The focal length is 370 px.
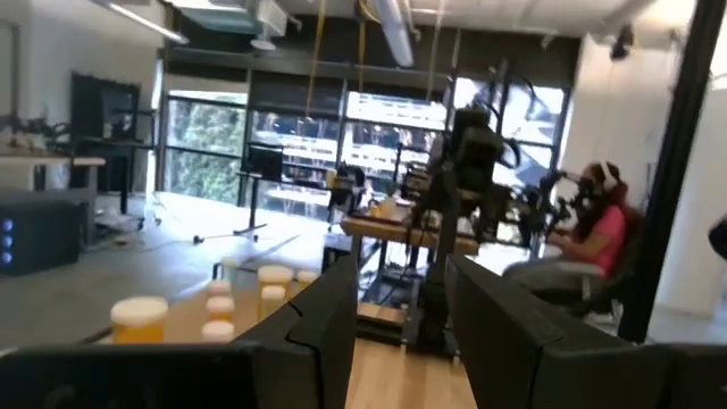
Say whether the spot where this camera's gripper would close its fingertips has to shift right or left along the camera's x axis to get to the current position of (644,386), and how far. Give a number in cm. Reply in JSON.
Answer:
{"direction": "right", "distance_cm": 1.9}

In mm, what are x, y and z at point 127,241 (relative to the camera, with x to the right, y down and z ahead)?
(-2359, 332, 3595)

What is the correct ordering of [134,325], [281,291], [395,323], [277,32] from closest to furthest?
1. [134,325]
2. [281,291]
3. [395,323]
4. [277,32]

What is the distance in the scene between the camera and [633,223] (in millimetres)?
2116

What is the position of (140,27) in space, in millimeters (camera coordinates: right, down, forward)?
(-2568, -2036, 4119)

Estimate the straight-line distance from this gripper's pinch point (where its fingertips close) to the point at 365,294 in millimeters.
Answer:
2871

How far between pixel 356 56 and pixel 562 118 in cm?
239.6

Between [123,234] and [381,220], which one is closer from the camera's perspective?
[381,220]

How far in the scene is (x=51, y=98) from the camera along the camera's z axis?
3.299 metres

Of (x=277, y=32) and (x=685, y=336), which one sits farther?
(x=277, y=32)

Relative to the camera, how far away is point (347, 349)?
0.274ft

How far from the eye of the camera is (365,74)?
4.301 metres

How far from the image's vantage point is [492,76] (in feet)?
13.293

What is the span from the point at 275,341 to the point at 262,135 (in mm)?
4738

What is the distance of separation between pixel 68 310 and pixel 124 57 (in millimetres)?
2935

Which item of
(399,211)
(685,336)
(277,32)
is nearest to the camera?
(399,211)

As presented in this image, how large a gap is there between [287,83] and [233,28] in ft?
3.027

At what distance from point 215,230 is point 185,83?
1.982m

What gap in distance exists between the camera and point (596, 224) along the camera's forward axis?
2159 millimetres

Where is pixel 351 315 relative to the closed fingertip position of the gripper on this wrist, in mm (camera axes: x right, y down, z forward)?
(-14, 7, -21)

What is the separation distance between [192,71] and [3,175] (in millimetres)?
2398

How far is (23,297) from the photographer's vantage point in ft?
7.635

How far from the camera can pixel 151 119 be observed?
13.544 ft

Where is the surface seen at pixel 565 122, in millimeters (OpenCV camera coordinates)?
(2095, -906, 3867)

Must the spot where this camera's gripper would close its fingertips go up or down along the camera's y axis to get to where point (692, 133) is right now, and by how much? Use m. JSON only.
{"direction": "up", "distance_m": 0.145}

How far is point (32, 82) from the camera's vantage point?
10.388 ft

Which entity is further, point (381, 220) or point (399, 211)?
point (399, 211)
